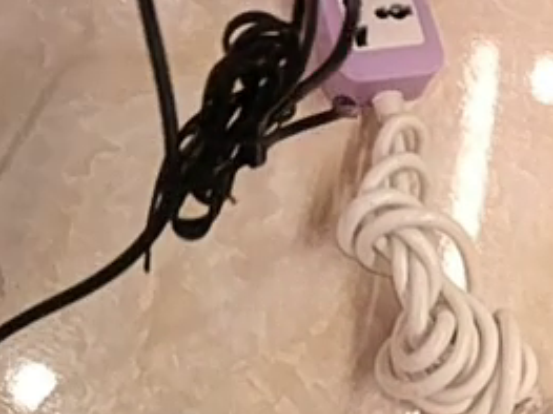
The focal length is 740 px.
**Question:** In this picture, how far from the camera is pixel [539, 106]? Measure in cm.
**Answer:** 35.1 centimeters

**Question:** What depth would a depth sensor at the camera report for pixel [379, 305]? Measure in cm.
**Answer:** 31.8 centimeters

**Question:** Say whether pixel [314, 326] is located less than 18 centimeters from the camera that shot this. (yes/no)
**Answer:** no

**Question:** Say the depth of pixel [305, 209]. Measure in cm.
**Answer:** 32.4 centimeters

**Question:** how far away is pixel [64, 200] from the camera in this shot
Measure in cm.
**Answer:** 31.1 centimeters

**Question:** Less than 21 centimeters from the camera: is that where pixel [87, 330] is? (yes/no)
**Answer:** no

